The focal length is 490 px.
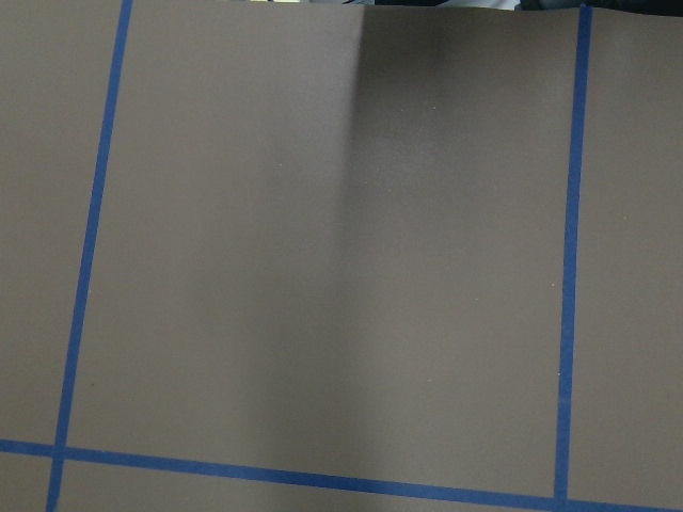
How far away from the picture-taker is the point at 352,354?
15.64 inches

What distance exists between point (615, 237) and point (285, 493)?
332 millimetres

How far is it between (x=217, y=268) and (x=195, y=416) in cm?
12.2

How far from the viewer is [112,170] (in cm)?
42.9

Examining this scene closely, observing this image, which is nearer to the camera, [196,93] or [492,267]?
[492,267]

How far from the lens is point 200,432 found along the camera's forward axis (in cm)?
39.9

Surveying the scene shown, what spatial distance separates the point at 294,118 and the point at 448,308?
0.206m

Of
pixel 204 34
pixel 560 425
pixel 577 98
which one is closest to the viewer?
pixel 560 425

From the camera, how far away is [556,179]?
0.401m

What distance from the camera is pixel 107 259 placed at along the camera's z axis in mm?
420

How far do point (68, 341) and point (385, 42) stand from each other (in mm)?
372

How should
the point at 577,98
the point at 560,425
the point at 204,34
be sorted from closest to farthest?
the point at 560,425
the point at 577,98
the point at 204,34

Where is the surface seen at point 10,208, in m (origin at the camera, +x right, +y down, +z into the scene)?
(-0.292, -0.040, 0.432)

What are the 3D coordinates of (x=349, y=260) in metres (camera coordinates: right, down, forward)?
(0.006, 0.005, 0.406)

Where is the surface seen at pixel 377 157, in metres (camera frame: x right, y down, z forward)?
(0.030, -0.082, 0.414)

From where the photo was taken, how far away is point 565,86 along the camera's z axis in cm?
41.0

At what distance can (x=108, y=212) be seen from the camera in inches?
16.74

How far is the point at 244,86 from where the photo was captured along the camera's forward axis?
1.410ft

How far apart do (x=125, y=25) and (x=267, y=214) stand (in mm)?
221

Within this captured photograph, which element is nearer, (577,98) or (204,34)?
(577,98)

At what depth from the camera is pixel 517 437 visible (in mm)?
382

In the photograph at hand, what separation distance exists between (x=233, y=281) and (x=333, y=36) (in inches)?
9.00

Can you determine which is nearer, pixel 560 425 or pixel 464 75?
pixel 560 425
